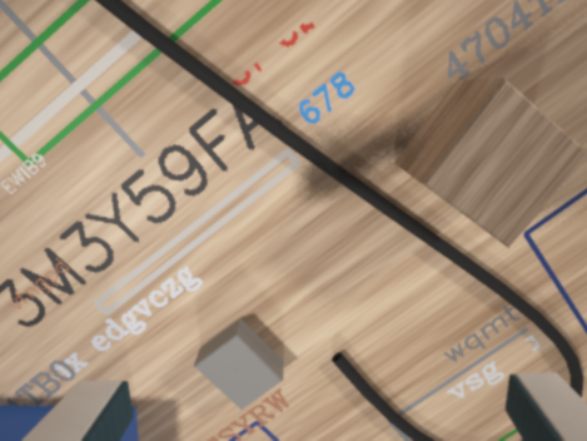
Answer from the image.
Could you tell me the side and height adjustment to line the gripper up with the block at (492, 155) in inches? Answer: 2.4 inches to the right / 1.8 inches up
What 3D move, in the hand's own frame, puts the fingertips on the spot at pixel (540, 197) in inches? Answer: 3.2 inches to the right / 1.2 inches up / 2.6 inches forward
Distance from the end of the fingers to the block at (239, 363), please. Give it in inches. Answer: 4.5 inches
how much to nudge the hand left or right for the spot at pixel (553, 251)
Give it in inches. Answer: 4.7 inches to the right
